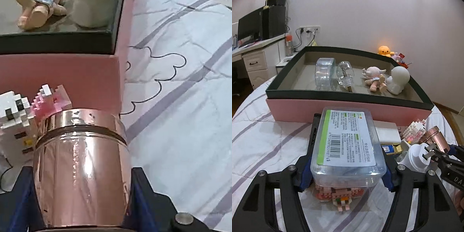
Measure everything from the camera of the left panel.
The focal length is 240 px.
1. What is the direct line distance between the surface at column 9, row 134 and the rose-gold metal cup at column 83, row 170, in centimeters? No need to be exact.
Approximately 5cm.
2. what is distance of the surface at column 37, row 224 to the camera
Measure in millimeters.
About 85mm.
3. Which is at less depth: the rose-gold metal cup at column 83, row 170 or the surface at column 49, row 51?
It's the rose-gold metal cup at column 83, row 170.
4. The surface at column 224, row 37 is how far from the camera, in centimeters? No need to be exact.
20cm or so.
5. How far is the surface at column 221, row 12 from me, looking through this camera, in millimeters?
225mm.
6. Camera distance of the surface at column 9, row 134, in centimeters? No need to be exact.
About 11cm.
